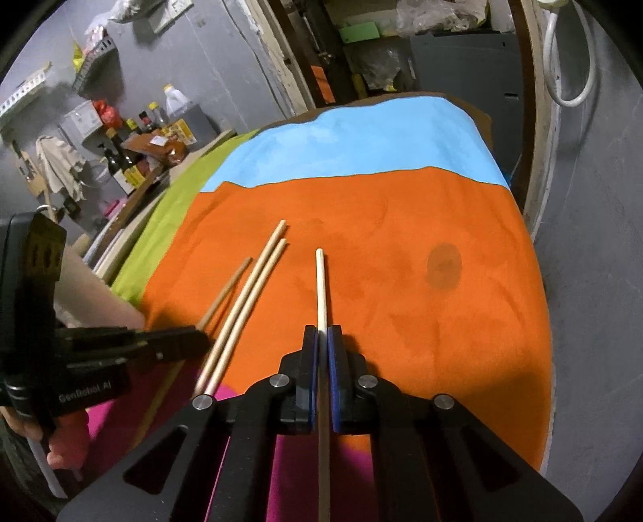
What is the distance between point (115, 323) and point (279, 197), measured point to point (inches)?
8.2 in
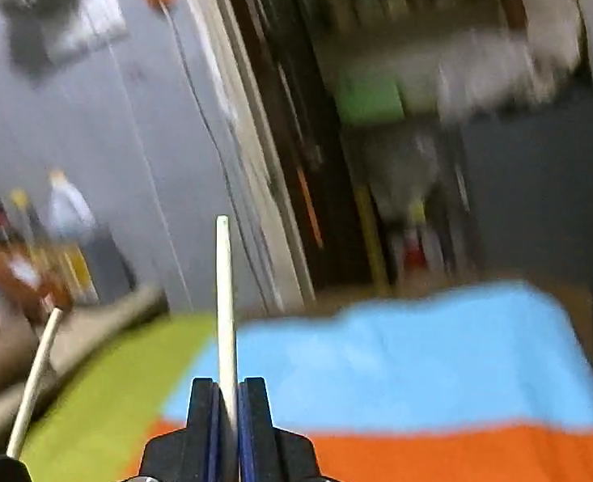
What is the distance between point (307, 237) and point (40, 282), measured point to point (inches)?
19.3 in
